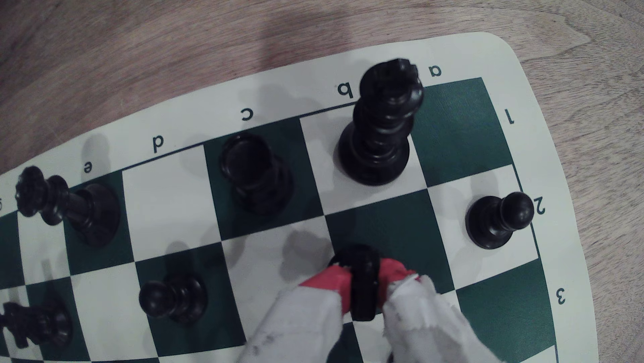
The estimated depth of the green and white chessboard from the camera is 15 cm.
